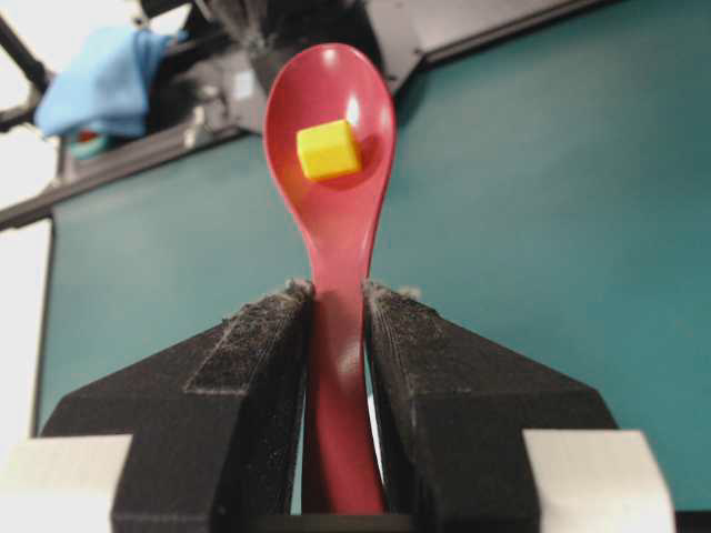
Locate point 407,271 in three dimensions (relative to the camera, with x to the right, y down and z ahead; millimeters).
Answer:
(46, -4, 590)

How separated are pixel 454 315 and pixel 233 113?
345mm

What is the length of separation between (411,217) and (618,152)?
17.9cm

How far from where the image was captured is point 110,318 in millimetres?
652

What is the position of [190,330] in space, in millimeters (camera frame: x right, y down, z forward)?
(-137, 46, 616)

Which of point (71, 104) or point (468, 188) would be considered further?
point (71, 104)

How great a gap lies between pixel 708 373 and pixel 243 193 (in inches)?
16.87

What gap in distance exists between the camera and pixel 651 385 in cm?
48.2

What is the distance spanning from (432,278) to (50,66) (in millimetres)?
574

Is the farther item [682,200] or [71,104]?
[71,104]

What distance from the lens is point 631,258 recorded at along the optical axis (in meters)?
0.540

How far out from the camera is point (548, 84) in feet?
2.181

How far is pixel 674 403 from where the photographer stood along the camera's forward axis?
0.471m

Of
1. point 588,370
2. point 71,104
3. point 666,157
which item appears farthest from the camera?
point 71,104

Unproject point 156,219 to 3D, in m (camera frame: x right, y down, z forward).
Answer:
(-0.192, -0.057, 0.710)

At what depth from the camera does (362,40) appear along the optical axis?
0.694 meters

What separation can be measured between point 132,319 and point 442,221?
0.287 meters

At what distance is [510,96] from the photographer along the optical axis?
67.0cm

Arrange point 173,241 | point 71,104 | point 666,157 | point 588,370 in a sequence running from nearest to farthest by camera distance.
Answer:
point 588,370 < point 666,157 < point 173,241 < point 71,104

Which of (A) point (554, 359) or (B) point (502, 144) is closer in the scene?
(A) point (554, 359)

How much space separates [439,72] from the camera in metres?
0.716

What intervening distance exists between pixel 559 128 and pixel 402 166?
5.54 inches

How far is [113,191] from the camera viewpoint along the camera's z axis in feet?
2.473
